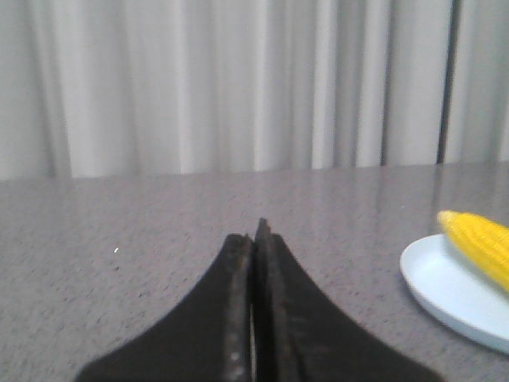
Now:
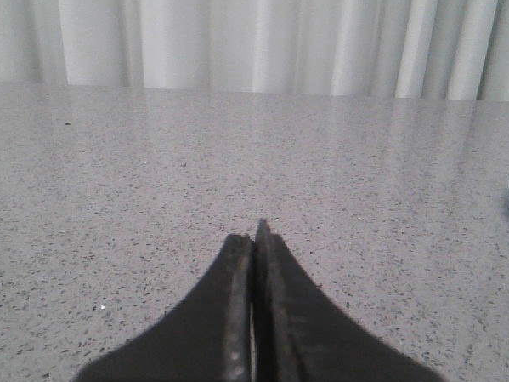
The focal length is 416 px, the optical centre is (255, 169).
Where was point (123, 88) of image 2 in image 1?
[51, 181]
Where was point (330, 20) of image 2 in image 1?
[247, 106]
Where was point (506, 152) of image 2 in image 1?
[404, 221]
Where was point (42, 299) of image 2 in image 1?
out of view
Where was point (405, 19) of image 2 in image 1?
[312, 101]
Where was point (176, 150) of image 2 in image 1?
[108, 253]
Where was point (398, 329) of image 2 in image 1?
out of view
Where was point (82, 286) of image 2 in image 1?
out of view
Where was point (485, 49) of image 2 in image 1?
[382, 122]
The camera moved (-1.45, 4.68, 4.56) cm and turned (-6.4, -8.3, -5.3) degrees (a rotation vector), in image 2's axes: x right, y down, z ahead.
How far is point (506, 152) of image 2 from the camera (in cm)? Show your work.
Same point in image 1: (404, 221)
Lens distortion: small
Without the rotation = (404, 221) rotated by (6.4, 8.3, 5.3) degrees = (471, 193)
Disparity in y = 193 − 152 = 41 px
Pixels from centre = 193 − 169 = 24 px
Depth = (focal length × move down − pixels from centre × move ahead) / disparity = (416 × 4.68 − 24 × 4.56) / 41 = (1946.88 − 109.44) / 41 = 1837.44 / 41 = 44.8 cm
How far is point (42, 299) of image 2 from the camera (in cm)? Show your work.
Same point in image 1: out of view, so can't triangulate
Estimated depth ≈ 22.5 cm
